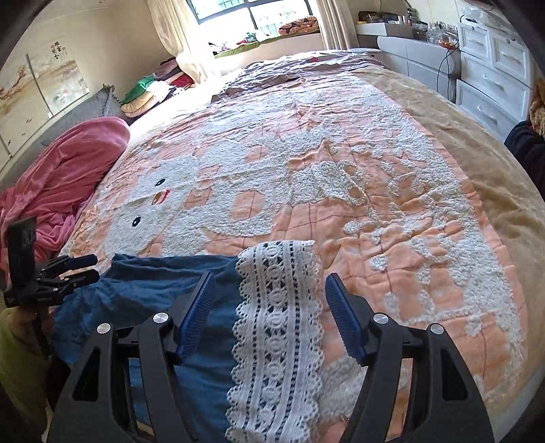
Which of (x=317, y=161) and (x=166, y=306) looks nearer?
(x=166, y=306)

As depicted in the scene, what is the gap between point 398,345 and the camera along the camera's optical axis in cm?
5.5

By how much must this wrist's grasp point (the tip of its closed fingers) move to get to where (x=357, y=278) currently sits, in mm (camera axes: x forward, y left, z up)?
(33, -73, -9)

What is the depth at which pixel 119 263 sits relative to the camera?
23.7 centimetres

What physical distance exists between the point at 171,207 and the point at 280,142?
217 mm

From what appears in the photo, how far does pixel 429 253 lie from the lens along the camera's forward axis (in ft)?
0.501

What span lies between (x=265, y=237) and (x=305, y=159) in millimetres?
138

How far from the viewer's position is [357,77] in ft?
1.636

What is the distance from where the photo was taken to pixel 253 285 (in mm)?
170

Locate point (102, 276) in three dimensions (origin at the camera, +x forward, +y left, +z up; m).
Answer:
(0.247, 0.269, -0.083)

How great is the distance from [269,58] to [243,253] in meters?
2.838

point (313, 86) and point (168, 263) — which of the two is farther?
point (313, 86)

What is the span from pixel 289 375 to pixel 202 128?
626 mm

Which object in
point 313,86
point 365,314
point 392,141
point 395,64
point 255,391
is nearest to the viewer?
point 365,314

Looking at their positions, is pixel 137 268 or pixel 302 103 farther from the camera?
pixel 302 103

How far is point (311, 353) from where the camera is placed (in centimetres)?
12.1

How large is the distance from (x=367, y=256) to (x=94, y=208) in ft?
2.550

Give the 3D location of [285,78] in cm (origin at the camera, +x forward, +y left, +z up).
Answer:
(64.4, -5.6, 54.5)

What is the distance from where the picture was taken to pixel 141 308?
0.182 m

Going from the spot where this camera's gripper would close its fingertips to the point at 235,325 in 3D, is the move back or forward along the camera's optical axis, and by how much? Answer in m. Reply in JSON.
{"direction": "forward", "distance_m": 0.026}

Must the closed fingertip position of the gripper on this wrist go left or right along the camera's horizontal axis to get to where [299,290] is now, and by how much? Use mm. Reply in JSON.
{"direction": "right", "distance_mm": 21}

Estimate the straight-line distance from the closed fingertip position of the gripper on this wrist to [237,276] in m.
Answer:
0.062

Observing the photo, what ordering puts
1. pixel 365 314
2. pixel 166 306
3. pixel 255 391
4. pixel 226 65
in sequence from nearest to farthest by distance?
pixel 365 314 → pixel 255 391 → pixel 166 306 → pixel 226 65

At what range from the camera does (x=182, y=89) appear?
1.745m

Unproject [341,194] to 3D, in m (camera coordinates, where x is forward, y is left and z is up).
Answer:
(0.227, -0.081, 0.034)

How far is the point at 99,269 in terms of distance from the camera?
296mm

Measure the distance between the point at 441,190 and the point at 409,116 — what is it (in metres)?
0.201
